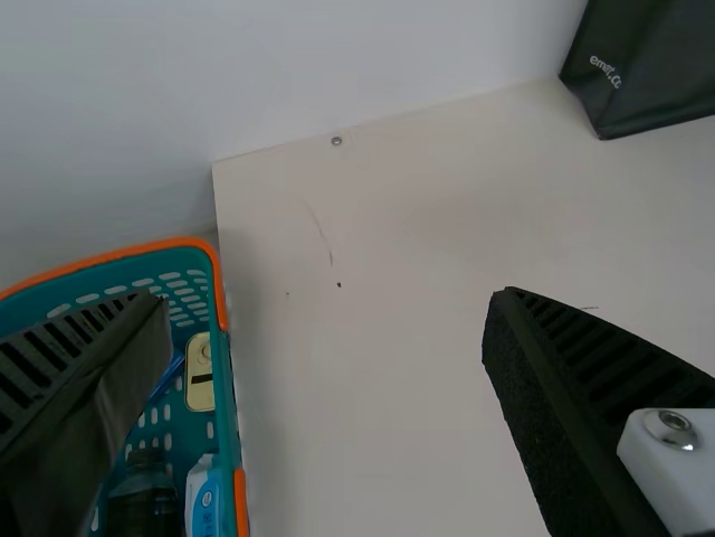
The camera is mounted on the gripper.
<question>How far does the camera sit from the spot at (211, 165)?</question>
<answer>580 millimeters.</answer>
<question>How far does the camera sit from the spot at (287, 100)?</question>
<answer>525 millimeters.</answer>
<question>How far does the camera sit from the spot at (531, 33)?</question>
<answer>529 millimeters.</answer>
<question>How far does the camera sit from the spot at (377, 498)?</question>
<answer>383 millimeters.</answer>
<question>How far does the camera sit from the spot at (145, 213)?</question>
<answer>622 millimeters.</answer>
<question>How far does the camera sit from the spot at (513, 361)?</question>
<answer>97 millimeters.</answer>
